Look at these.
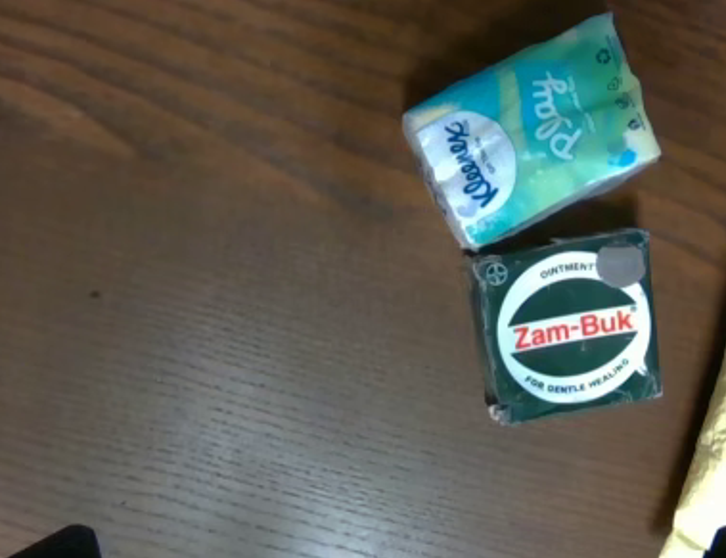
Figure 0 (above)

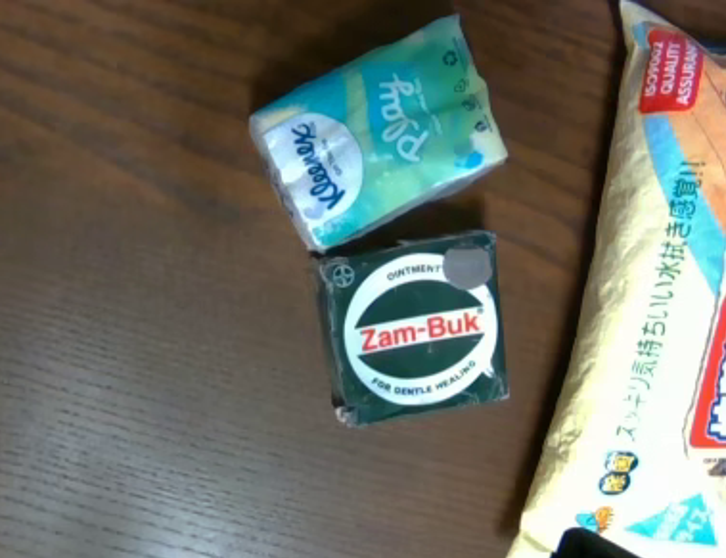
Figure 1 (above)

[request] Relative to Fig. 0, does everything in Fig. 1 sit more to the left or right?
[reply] left
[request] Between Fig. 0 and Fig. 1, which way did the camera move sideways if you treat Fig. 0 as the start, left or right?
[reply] right
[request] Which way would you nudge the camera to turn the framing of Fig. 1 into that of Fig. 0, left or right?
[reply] left
